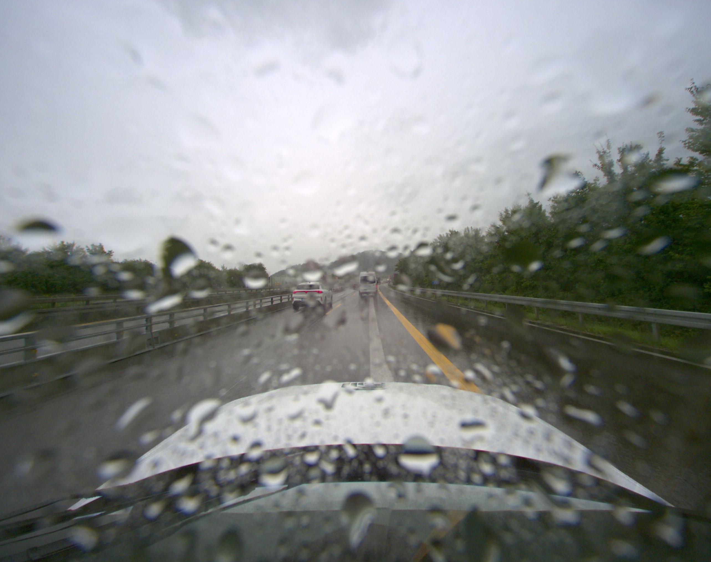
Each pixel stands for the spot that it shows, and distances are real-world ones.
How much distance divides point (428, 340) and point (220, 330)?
22.3 ft

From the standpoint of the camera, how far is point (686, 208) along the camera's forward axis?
9.37 m

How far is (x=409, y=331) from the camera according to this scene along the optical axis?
26.8ft

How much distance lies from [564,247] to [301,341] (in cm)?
1436

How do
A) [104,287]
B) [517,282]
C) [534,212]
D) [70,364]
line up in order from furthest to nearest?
[104,287]
[517,282]
[534,212]
[70,364]

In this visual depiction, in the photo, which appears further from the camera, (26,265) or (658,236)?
(26,265)

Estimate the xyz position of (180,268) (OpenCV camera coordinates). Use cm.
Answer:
(-3643, -246, 5702)

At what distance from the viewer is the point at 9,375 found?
4.06m

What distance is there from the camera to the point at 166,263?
176 feet

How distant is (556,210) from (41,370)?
67.0 feet

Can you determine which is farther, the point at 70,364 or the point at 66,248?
the point at 66,248

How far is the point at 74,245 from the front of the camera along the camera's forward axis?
36772mm

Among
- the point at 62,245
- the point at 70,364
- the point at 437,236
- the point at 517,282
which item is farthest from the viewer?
the point at 62,245

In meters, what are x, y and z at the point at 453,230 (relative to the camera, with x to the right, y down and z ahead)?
(11.56, -5.81, 31.41)

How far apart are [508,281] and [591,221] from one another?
6.54 metres

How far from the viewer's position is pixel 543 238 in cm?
1439

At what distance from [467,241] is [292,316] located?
20189 mm

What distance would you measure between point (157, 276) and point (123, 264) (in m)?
6.02

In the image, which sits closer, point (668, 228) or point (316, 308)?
point (668, 228)

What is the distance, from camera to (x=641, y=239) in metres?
9.42

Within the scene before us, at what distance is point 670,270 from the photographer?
27.7ft

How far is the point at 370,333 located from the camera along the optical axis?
7994 mm

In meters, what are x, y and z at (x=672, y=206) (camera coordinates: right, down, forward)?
(11.12, -2.58, 9.22)
